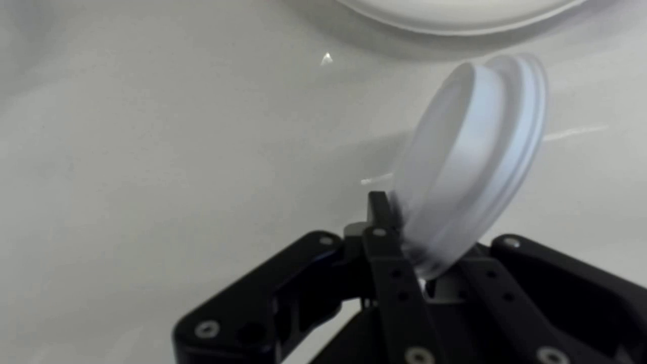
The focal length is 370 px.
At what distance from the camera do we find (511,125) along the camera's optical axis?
4.16 inches

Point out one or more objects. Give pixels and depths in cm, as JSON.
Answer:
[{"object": "pale counter", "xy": [177, 151], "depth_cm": 21.8}, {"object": "white plate", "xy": [462, 23], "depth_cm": 17.9}, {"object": "plastic lid", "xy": [470, 151], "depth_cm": 10.8}]

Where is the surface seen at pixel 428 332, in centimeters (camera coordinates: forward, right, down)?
(7.4, 2.0, 3.0)

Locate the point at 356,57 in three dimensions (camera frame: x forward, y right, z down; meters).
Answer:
(0.195, 0.016, -0.066)

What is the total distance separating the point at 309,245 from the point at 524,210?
164 mm

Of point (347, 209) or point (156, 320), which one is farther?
point (156, 320)

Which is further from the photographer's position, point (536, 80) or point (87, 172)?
point (87, 172)

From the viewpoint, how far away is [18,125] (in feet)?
0.70

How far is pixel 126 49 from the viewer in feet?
0.65

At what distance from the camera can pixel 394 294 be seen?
89 mm

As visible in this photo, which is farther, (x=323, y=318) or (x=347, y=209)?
(x=347, y=209)

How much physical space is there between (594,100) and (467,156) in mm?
141

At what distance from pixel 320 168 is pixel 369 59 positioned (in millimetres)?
66

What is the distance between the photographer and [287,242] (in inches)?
9.40

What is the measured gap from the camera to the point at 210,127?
212 millimetres

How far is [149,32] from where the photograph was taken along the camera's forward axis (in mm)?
194

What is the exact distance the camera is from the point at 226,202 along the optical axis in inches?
9.04

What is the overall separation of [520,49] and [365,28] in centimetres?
8.1
